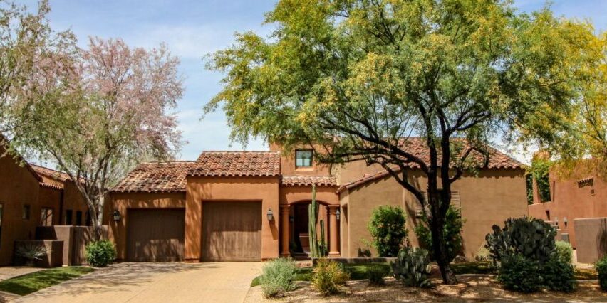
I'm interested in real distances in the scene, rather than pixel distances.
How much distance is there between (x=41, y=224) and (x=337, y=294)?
58.6 ft

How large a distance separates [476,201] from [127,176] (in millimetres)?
15737

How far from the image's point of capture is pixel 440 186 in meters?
20.8

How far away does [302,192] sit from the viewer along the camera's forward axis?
77.1 feet

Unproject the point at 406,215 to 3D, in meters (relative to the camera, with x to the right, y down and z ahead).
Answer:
(4.13, 2.58, 20.25)

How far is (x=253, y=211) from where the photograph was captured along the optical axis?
2244 cm

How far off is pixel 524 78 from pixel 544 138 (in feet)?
7.56

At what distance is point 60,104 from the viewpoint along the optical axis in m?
15.3

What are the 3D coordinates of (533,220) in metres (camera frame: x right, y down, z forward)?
(6.51, 1.94, 14.27)

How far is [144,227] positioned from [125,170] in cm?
1055

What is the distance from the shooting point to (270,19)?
44.2ft

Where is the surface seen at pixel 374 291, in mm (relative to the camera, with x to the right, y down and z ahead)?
(1826, 3606, 13013)

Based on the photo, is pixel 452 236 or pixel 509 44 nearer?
pixel 509 44

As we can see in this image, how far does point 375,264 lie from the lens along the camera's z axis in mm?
16919

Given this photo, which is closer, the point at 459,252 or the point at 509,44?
the point at 509,44

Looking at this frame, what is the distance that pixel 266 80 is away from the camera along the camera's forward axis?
40.6 feet

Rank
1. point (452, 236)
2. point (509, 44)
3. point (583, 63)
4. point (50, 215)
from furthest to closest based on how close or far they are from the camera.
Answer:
point (50, 215) > point (452, 236) > point (583, 63) > point (509, 44)

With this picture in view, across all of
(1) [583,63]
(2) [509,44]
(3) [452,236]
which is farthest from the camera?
(3) [452,236]

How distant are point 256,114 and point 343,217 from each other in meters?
11.0

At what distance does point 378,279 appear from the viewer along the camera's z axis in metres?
13.5

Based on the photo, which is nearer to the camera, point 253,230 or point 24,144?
point 24,144

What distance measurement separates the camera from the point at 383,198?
813 inches

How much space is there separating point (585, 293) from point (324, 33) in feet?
30.6
